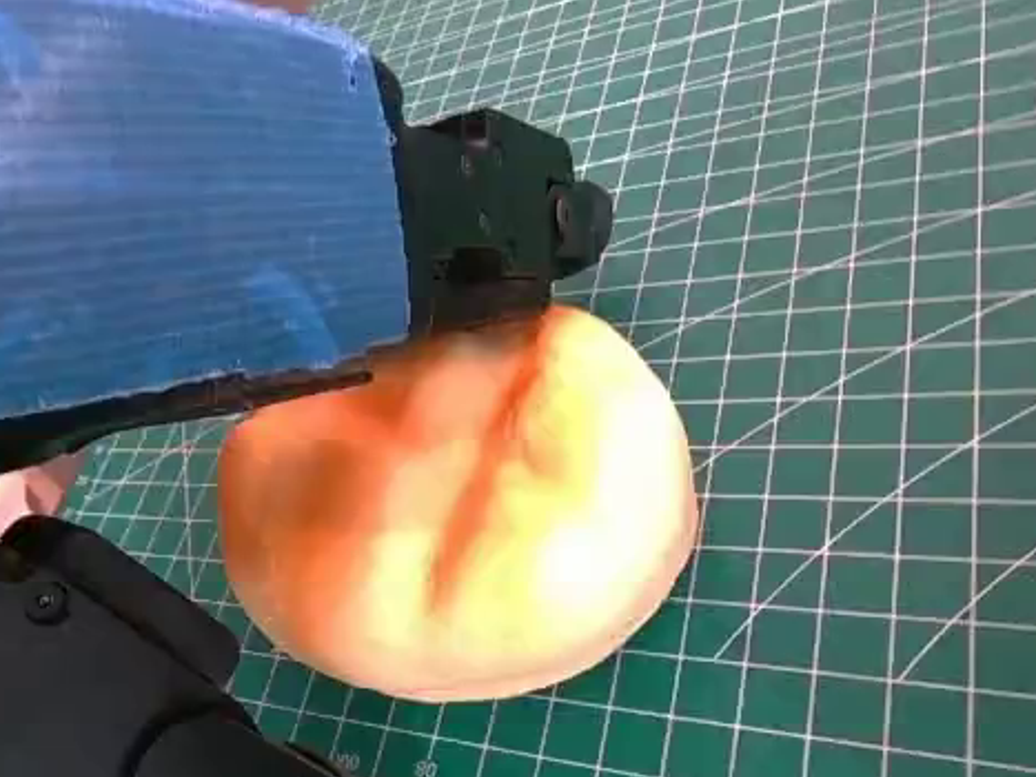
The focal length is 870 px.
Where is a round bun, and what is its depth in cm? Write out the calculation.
Pixel: (455, 527)
Edge pixels: (231, 579), (689, 461)
Span in the image = sqrt((689 - 231)^2 + (579 - 461)^2) = 473 px
Actual span ≈ 7.2 cm
Depth = focal length * actual span / span in the image = 870 * 7.2 / 473 = 13.2 cm
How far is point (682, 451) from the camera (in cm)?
12.8
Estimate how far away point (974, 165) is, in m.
0.157
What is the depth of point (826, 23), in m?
0.192
